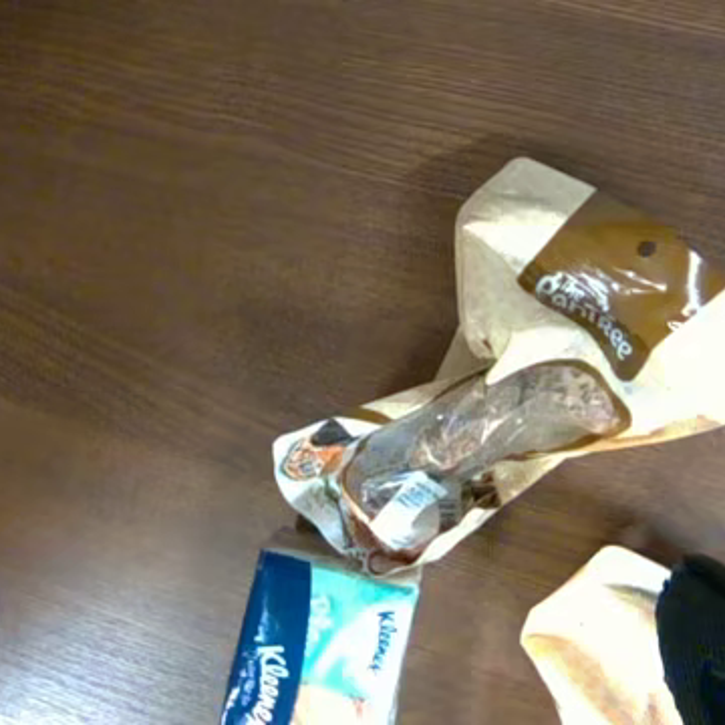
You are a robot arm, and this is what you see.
The straight-line distance between the gripper tips and the beige snack bag at (x=627, y=351) is 0.236 m.
